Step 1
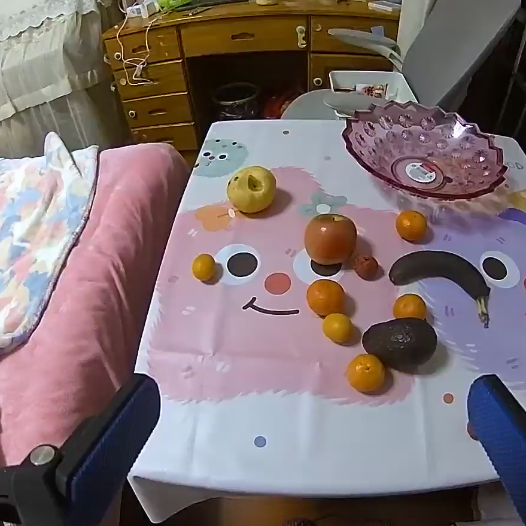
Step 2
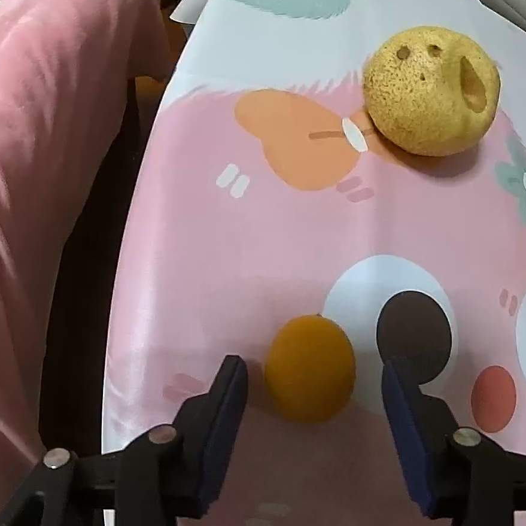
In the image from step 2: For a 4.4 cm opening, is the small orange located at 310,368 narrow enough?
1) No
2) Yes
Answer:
2)
